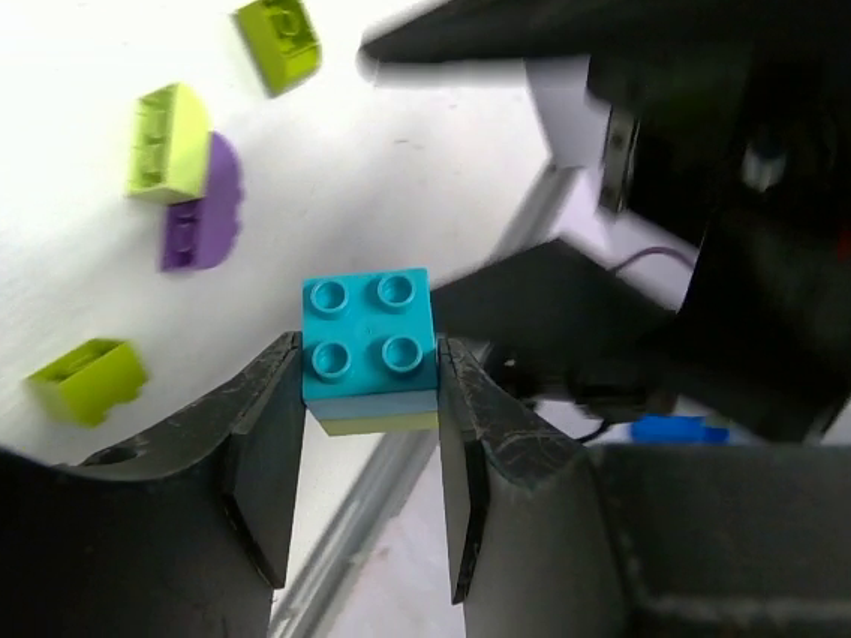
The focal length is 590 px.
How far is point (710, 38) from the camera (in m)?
0.114
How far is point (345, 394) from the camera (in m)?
0.132
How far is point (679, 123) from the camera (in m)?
0.163
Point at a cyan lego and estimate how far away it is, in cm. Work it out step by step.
Location: (367, 322)
Endpoints: (360, 274), (373, 413)
Size in pixels = sqrt((373 - 360)**2 + (413 - 274)**2) = 140 px
Physical size ~ 3.3 cm
Distance = focal length * physical size / size in pixels = 590 * 3.3 / 140 = 13.9 cm
